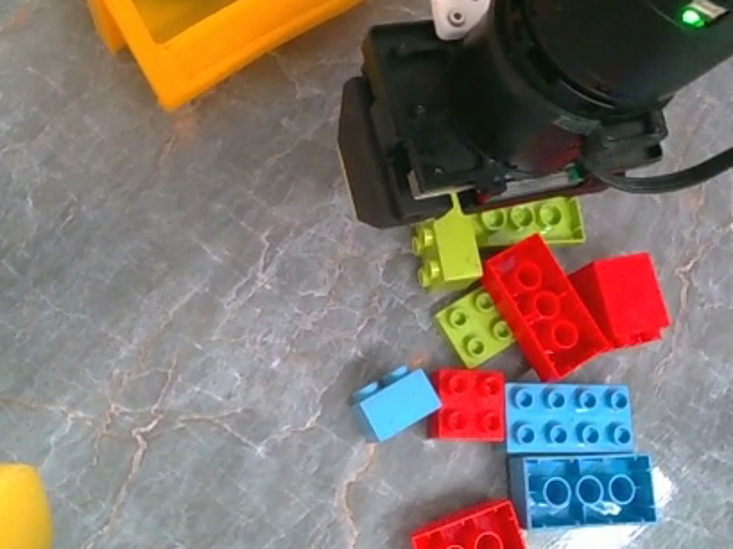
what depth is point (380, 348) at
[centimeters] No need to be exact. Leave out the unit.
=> 35
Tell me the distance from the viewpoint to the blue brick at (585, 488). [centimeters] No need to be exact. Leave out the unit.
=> 33
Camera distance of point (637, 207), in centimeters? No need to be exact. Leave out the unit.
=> 39
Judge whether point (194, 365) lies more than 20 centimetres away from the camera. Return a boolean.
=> True
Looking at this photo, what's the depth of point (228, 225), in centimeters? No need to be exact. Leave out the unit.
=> 35
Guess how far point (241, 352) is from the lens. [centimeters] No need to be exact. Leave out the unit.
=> 33
